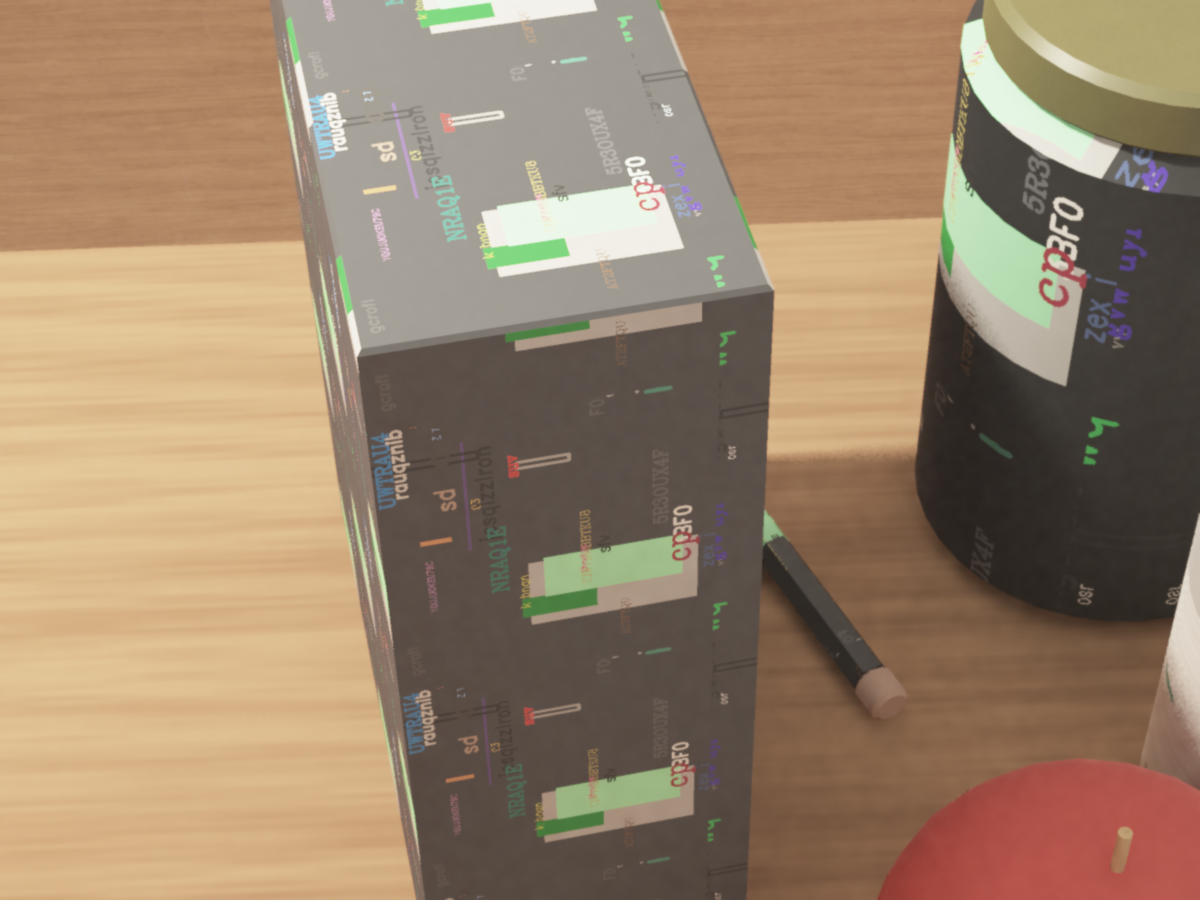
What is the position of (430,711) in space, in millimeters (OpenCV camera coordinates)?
(-29, 44, 404)

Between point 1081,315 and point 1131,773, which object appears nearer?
point 1131,773

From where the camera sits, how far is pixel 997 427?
0.520 metres

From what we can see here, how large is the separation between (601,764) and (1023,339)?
13.9 centimetres

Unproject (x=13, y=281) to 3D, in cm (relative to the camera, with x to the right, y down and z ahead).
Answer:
(-15.8, -4.5, 64.2)

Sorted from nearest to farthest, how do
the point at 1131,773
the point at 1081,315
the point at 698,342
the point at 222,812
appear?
1. the point at 698,342
2. the point at 1131,773
3. the point at 1081,315
4. the point at 222,812

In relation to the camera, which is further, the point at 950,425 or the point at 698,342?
the point at 950,425

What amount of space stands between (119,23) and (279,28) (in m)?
1.878

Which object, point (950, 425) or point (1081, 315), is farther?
point (950, 425)

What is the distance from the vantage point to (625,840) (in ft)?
1.456

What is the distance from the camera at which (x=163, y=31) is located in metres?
2.241

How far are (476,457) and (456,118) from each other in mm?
57

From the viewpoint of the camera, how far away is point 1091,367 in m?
0.492

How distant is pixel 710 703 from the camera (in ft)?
1.376

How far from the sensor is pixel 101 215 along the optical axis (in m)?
2.056

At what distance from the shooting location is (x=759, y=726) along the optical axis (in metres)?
0.533

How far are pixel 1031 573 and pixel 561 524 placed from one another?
0.638 feet

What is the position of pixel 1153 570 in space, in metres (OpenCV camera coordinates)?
(0.123, 0.027, 0.532)

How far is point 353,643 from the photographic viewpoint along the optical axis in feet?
1.810

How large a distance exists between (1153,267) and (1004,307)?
3.8 centimetres

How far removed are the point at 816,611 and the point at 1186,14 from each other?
160 millimetres

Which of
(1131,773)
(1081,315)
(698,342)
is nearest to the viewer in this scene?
(698,342)

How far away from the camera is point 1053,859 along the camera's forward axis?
0.417m
